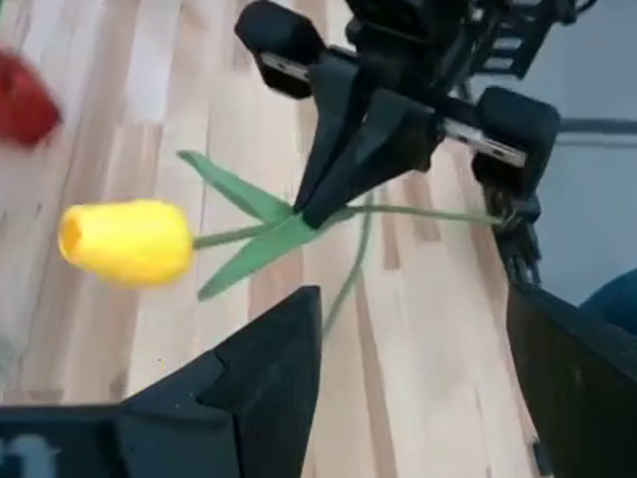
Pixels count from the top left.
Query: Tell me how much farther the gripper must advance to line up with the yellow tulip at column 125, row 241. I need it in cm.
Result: Approximately 7.4 centimetres.
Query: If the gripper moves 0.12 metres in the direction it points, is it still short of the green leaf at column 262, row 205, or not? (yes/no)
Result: Yes.
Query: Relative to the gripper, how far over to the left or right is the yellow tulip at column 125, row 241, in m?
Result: 0.097 metres to the left.
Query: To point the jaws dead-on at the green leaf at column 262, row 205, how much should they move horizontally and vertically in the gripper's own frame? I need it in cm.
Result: 6.8 centimetres to the left and 3.4 centimetres down.
